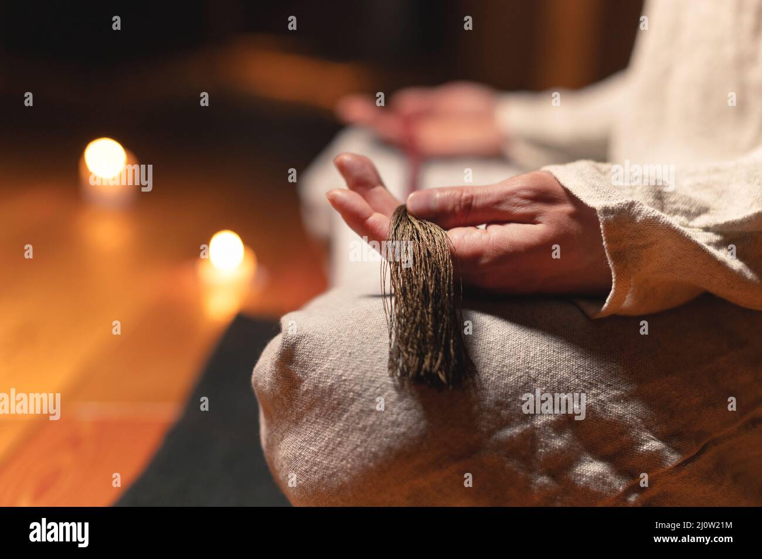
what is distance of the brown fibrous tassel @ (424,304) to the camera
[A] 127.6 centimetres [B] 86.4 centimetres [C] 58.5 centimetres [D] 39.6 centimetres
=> [C] 58.5 centimetres
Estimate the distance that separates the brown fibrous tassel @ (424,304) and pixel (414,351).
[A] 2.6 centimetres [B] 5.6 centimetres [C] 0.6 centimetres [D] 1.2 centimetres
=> [A] 2.6 centimetres
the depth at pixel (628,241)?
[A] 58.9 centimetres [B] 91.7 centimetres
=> [A] 58.9 centimetres
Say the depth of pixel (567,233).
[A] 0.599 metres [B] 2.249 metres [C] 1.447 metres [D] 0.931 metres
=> [A] 0.599 metres
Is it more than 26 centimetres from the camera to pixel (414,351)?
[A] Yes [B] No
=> [A] Yes
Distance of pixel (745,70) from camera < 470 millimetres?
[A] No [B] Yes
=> [A] No
